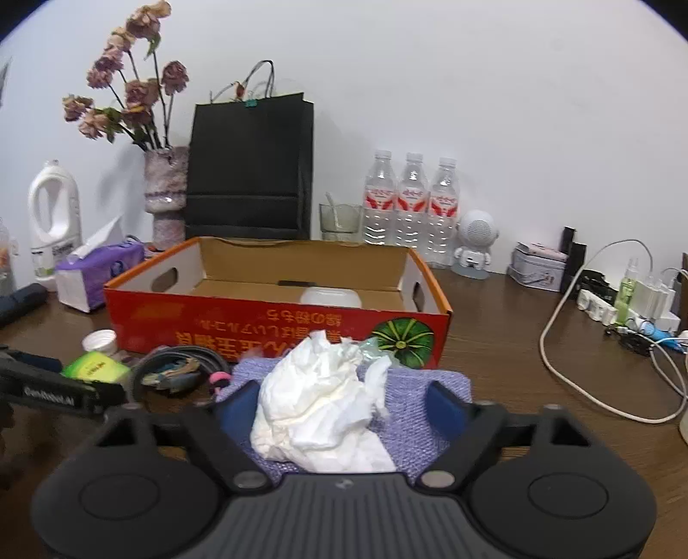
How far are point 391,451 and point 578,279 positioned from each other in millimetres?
620

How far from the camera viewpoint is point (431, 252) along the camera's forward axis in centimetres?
63.4

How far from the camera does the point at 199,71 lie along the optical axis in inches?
22.32

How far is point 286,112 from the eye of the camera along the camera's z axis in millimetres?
501

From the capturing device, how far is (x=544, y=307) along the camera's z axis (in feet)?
1.588

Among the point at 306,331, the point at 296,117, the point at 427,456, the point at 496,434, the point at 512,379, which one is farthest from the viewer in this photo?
the point at 296,117

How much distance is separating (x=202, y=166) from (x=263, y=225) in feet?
0.614

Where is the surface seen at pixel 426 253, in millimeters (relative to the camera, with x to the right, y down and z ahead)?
(167, -116, 638)

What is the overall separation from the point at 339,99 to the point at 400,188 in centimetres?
24.2

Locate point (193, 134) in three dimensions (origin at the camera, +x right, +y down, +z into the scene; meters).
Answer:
(-0.311, -0.359, 0.531)

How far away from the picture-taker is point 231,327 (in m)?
0.257

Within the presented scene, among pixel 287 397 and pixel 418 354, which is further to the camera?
pixel 418 354

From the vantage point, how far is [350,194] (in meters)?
0.651

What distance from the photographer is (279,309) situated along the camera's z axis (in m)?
0.247

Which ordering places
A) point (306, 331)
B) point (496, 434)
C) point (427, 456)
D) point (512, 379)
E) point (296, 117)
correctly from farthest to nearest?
point (296, 117)
point (512, 379)
point (306, 331)
point (427, 456)
point (496, 434)

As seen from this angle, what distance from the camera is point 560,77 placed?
444 mm

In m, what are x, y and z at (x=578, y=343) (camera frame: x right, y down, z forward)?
(0.328, 0.048, 0.361)

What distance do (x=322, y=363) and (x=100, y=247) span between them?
0.450 metres

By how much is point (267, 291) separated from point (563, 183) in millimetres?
654

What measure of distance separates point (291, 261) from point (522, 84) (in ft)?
2.017

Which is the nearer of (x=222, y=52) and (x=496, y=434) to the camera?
(x=496, y=434)

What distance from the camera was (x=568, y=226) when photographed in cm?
58.0

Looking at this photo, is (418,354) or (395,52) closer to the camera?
(418,354)
